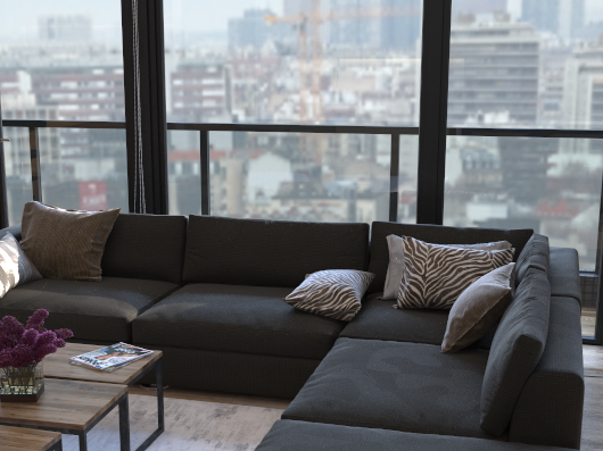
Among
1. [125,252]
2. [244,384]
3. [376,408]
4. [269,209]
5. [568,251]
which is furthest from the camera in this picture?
[269,209]

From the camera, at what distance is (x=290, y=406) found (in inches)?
138

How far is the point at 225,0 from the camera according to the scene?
5547mm

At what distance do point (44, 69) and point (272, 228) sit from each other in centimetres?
180

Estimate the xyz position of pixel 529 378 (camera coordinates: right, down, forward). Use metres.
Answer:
(0.72, 0.48, 3.20)

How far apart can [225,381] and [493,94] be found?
206 centimetres

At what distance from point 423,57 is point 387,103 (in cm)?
31

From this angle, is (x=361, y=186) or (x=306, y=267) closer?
(x=306, y=267)

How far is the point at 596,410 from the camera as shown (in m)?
4.44

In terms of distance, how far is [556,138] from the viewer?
5262mm

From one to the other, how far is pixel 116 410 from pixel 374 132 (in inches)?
82.8

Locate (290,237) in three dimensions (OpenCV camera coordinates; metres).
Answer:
(-0.06, 0.06, 5.09)

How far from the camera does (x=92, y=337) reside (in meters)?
4.65

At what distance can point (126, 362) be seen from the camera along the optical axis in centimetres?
390

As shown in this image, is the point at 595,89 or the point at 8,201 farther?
the point at 8,201

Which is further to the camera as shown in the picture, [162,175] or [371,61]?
[162,175]

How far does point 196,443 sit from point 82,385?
595mm

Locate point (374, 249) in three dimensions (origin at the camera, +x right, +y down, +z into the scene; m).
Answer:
(0.36, 0.12, 5.01)

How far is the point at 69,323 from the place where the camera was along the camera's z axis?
465cm

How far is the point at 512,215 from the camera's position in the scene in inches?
212

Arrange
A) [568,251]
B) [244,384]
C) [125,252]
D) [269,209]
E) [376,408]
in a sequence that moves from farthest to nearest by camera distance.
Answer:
[269,209]
[125,252]
[568,251]
[244,384]
[376,408]

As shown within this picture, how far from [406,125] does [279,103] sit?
708 mm

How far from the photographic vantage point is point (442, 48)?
530 centimetres
